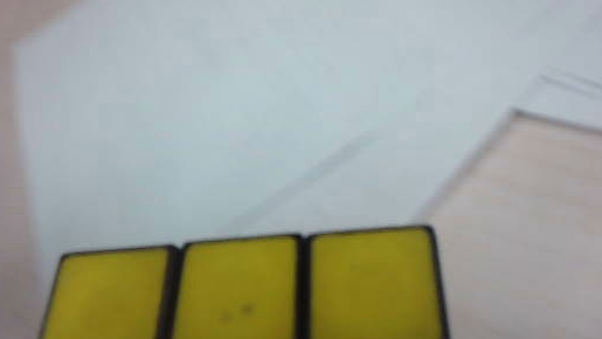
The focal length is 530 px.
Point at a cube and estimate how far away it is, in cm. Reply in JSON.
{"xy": [375, 290], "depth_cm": 7.1}
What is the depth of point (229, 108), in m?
0.21
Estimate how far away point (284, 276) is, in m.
0.07
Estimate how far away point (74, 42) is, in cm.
28.7
